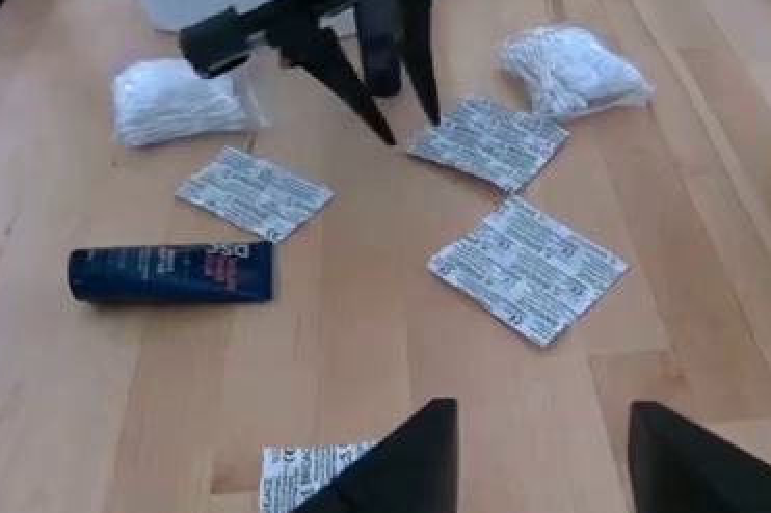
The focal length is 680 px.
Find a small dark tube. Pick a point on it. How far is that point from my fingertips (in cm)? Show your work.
Where the fingertips would meet: pixel (551, 433), depth ≈ 10.9 cm
Small dark tube: pixel (215, 271), depth ≈ 37.4 cm
Ahead = object depth − fingertip depth = 37.4 − 10.9 = 26.5 cm
Right of the fingertips ≈ -16.0 cm
Down from the fingertips ≈ -4.5 cm
Distance = √(ahead² + right² + down²) = √(26.5² + (-16.0)² + (-4.5)²) = 31.3 cm
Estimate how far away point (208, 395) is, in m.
0.338
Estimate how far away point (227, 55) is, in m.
0.338
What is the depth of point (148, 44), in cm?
54.2
